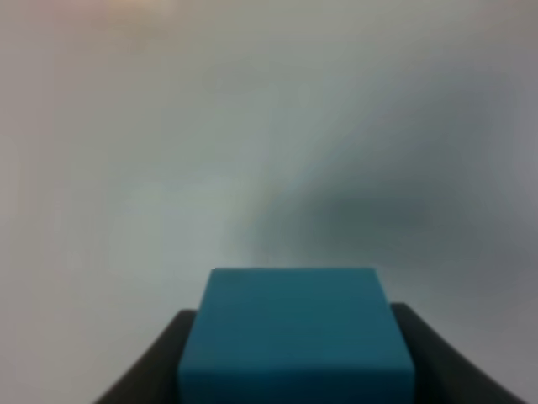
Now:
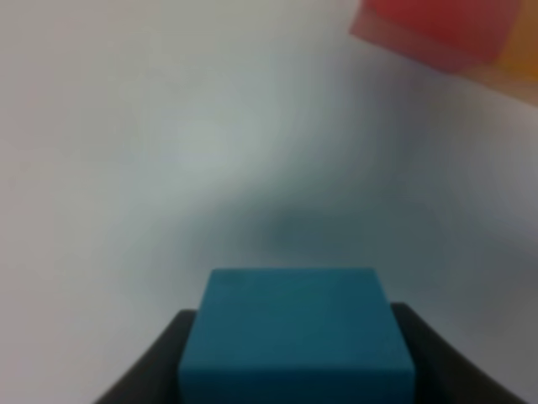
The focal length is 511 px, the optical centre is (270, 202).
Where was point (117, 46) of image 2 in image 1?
out of view
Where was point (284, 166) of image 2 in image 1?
[14, 97]
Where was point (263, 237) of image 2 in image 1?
[15, 154]
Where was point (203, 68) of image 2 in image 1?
out of view
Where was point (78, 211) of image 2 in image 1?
out of view
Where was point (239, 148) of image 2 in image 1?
out of view
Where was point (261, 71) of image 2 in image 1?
out of view
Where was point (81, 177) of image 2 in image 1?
out of view
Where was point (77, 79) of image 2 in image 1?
out of view
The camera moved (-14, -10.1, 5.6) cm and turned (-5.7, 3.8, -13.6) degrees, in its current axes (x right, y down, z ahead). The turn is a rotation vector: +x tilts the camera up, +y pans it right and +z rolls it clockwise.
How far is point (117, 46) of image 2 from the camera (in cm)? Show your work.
Match in image 1: out of view, so can't triangulate
Depth by eye ≈ 20.5 cm
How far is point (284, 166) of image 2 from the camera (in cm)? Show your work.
Match in image 1: (14, 97)
Lens distortion: small
Corrected for the turn = (14, 97) rotated by (5.7, -3.8, 13.6) degrees = (2, -28)
Shift in x = 2 - 284 = -282 px
Pixels from centre = 2 - 270 = -268 px
Depth = (focal length * move right - pixels from centre * move ahead) / shift = (511 * (-14) - (-268) * 5.6) / (-282) = (-7154 - (-1500.8)) / (-282) = -5653.2 / (-282) = 20.0 cm
